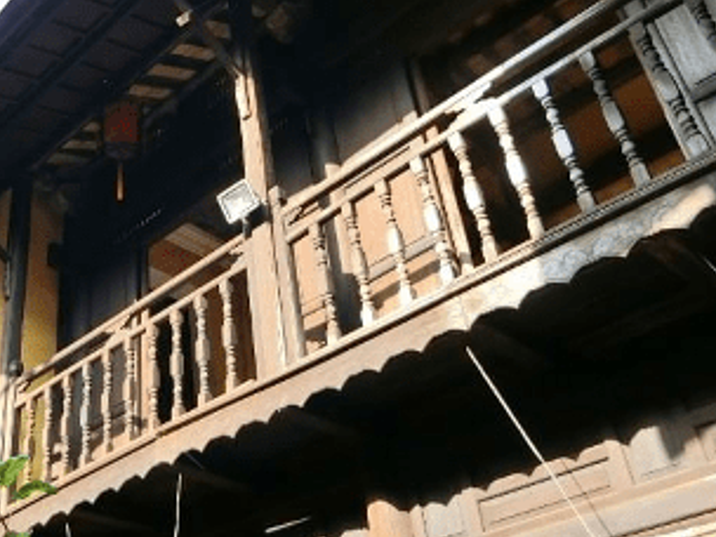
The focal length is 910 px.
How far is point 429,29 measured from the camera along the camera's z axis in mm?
6691

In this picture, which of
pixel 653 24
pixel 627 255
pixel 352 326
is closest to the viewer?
pixel 627 255

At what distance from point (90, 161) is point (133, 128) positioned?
135 cm

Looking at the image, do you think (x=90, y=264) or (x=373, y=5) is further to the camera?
(x=90, y=264)

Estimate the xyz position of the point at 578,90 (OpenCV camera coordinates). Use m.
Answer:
(1.51, -1.27, 6.84)

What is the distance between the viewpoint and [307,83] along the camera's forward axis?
727cm

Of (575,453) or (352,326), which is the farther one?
(352,326)

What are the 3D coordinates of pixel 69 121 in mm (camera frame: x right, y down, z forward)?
(-2621, -1347, 8000)

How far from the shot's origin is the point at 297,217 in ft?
20.7

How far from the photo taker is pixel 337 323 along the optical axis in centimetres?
565

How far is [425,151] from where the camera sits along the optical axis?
5.07m

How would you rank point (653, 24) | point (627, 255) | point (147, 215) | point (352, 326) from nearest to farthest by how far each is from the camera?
1. point (627, 255)
2. point (653, 24)
3. point (352, 326)
4. point (147, 215)

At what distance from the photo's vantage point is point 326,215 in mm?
5379

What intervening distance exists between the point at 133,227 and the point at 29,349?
1.49 m

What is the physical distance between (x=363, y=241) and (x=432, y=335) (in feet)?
6.37

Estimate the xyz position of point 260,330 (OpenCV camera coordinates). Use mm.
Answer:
(-597, 375, 5547)

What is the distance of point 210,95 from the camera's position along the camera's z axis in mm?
8159

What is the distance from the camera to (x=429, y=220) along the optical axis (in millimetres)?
4924

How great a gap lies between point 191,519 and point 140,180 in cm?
342

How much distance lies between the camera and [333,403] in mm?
5318

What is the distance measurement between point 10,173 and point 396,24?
409 centimetres

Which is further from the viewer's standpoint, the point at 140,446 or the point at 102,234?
the point at 102,234

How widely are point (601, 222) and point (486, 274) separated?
0.56m
